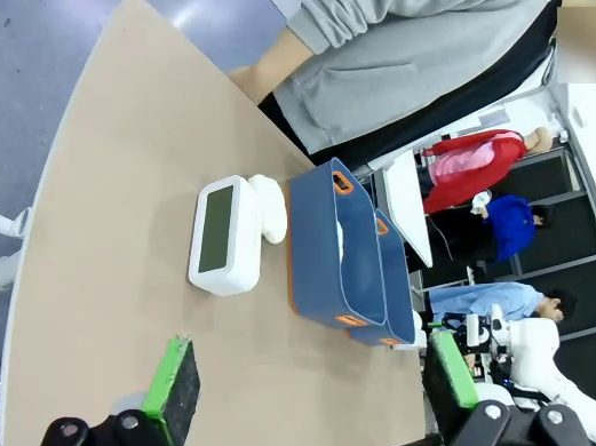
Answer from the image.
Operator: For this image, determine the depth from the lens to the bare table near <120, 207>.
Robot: 408 mm
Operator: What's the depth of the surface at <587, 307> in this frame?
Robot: 3719 mm
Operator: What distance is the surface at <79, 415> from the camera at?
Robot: 297 mm
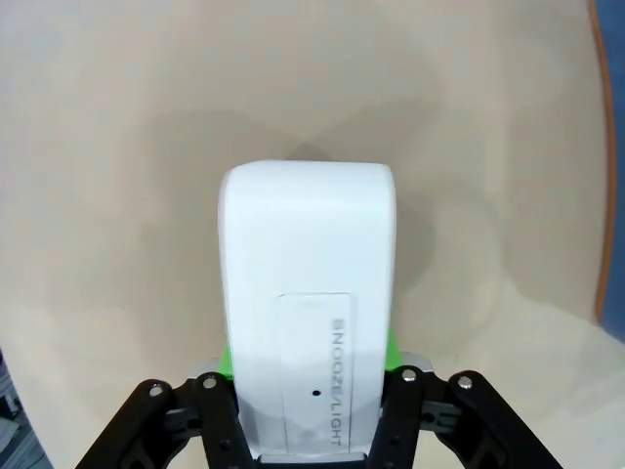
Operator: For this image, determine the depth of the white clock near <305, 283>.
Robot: 93 mm
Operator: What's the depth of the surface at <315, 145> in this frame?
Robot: 162 mm
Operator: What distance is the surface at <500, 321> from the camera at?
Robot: 189 mm
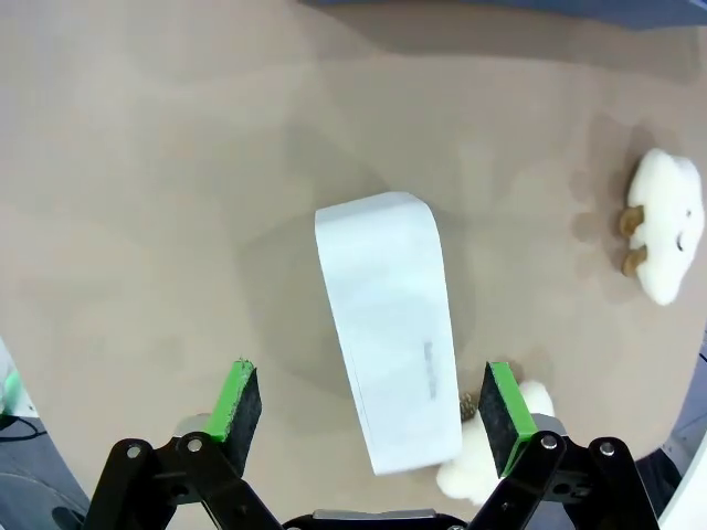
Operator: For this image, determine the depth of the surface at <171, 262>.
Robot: 204 mm
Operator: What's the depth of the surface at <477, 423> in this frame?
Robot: 238 mm
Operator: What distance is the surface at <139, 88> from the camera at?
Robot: 175 mm
